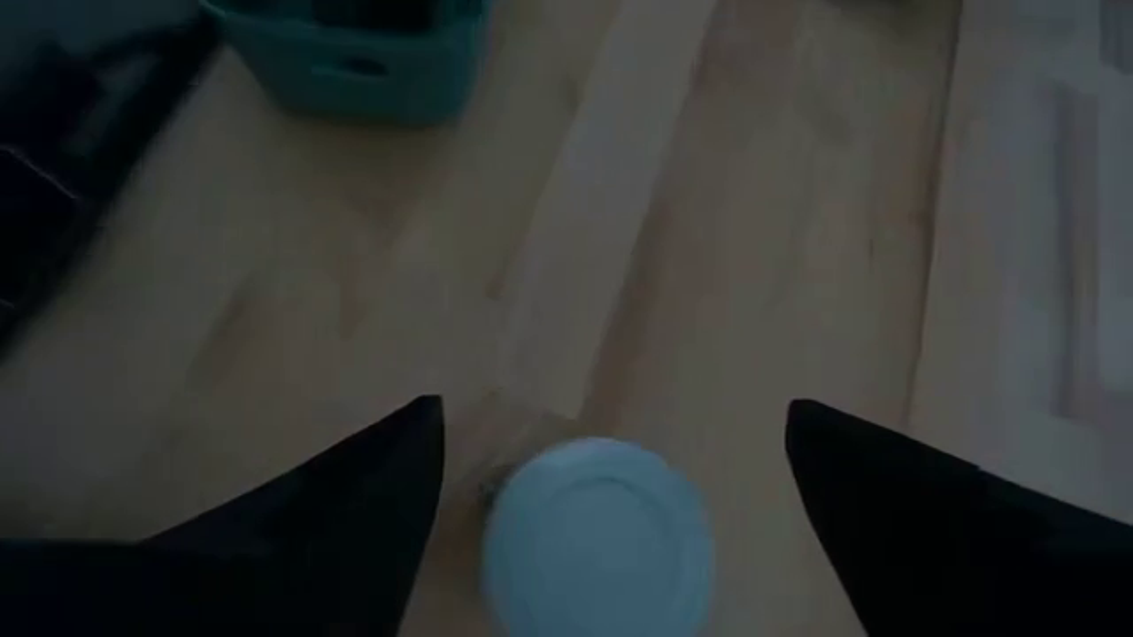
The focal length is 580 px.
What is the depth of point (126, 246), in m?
0.213
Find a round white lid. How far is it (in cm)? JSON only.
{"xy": [599, 565], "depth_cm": 10.7}
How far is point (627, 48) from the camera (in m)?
0.284
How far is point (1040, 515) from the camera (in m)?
0.063
